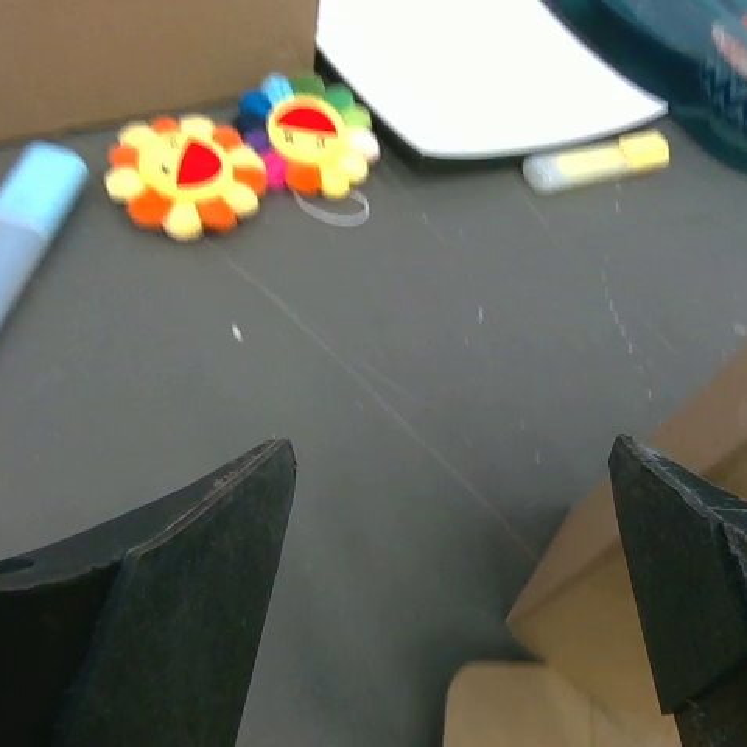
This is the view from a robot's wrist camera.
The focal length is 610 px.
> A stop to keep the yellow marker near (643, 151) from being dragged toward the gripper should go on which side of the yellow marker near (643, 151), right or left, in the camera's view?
Left.
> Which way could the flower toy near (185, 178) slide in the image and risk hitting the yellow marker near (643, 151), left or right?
Right.
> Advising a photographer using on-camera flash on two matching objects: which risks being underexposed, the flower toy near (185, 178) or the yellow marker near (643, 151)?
The yellow marker.
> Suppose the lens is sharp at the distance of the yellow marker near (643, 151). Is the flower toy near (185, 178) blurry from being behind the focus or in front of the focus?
In front of the focus.
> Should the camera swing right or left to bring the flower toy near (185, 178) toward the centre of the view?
Left.
